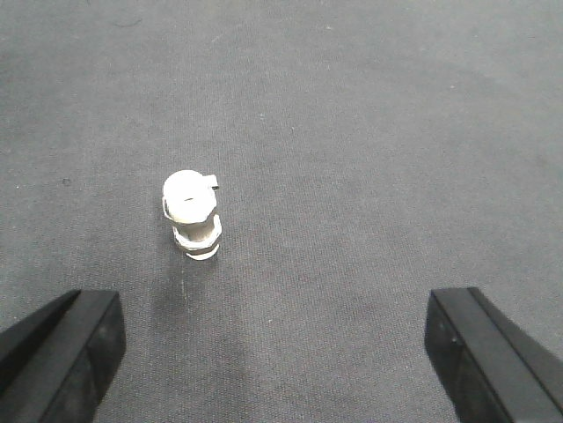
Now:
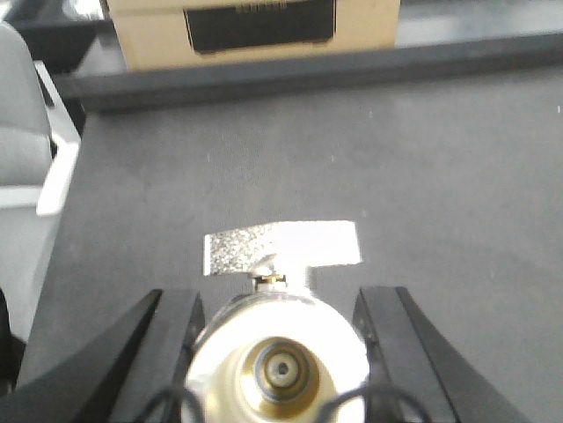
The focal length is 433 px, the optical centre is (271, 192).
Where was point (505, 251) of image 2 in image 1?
[468, 68]
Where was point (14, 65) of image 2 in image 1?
out of view
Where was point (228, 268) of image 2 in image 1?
moved
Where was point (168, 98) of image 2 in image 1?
out of view
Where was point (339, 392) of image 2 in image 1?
out of view
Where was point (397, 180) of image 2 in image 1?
[366, 0]
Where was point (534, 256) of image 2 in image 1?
[497, 73]
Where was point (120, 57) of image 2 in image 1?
out of view
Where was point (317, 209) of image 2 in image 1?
[278, 21]
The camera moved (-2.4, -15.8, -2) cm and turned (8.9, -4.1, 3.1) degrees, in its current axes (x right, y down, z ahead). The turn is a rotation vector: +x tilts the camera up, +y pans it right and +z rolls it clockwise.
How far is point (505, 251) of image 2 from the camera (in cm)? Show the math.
Same point in image 1: (468, 68)
Lens distortion: small
With the camera's turn undone = (468, 68) rotated by (-8.9, 4.1, -3.1) degrees = (494, 124)
Parallax in y = 124 - 251 = -127 px
Pixels from centre = 124 - 192 = -68 px
Depth = (focal length × move down - pixels from centre × move ahead) / parallax = (433 × (-15.8) - (-68) × (-2)) / (-127) = (-6841.4 - 136) / (-127) = -6977.4 / (-127) = 54.9 cm
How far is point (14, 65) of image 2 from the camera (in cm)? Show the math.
Same point in image 1: out of view, so can't triangulate
Depth by eye ≈ 87.7 cm
